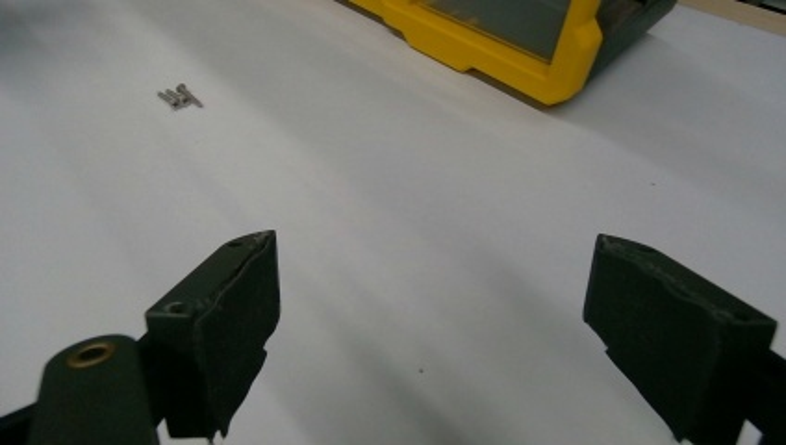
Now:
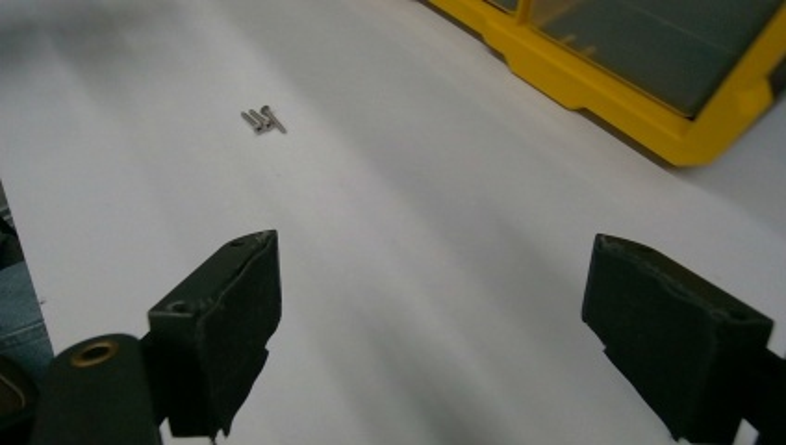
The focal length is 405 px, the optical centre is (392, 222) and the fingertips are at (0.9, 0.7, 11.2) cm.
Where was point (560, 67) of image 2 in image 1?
[448, 35]
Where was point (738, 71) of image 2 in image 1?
[570, 12]
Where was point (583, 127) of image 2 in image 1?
[473, 84]
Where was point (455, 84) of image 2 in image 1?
[360, 59]
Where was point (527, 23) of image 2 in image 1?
[418, 2]
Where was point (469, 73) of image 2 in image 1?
[373, 49]
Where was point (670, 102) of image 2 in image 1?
[534, 51]
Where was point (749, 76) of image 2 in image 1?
[578, 14]
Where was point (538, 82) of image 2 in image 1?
[433, 52]
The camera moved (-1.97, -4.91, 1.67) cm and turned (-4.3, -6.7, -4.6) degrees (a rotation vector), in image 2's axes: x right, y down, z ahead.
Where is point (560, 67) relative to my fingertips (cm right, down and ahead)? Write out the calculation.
Match in image 1: (448, 35)
Lens distortion: small
Without the rotation = (448, 35) rotated by (4.3, 6.7, 4.6) degrees = (518, -1)
Shift in y = -1 − 67 = -68 px
Pixels from centre = -1 − 222 = -223 px
Depth = (focal length × move down − pixels from centre × move ahead) ÷ shift = (405 × (-4.91) − (-223) × 1.67) ÷ (-68) = (-1988.55 − (-372.41)) ÷ (-68) = -1616.14 ÷ (-68) = 23.8 cm
Right of the camera ≈ 10.0 cm
Down from the camera ≈ -9.2 cm
From the fingertips = (right, down, depth) − fingertips = (10.0, -9.2, 23.8) − (0.9, 0.7, 11.2) = (9.1, -9.9, 12.6) cm
Between the fingers? no
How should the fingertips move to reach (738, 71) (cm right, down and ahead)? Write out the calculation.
Match in image 1: (570, 12)
Lens distortion: small
Without the rotation = (570, 12) rotated by (4.3, 6.7, 4.6) degrees = (659, -25)
Shift in y = -25 − 71 = -96 px
Pixels from centre = -25 − 222 = -247 px
Depth = (focal length × move down − pixels from centre × move ahead) ÷ shift = (405 × (-4.91) − (-247) × 1.67) ÷ (-96) = (-1988.55 − (-412.49)) ÷ (-96) = -1576.06 ÷ (-96) = 16.4 cm
Right of the camera ≈ 14.2 cm
Down from the camera ≈ -6.2 cm
From the fingertips = (right, down, depth) − fingertips = (14.2, -6.2, 16.4) − (0.9, 0.7, 11.2) = (13.3, -6.9, 5.2) cm
Between the fingers? no
